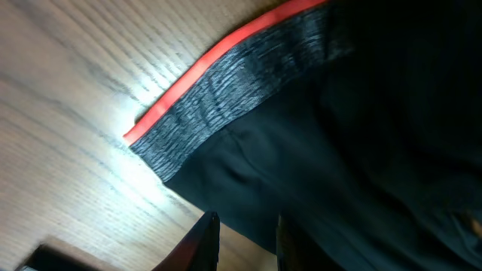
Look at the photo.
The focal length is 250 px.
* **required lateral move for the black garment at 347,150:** Right.
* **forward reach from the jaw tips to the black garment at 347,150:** 11 cm.
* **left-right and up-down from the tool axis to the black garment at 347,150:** Right: 9 cm, down: 3 cm.
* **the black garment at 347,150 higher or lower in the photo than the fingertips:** Higher.
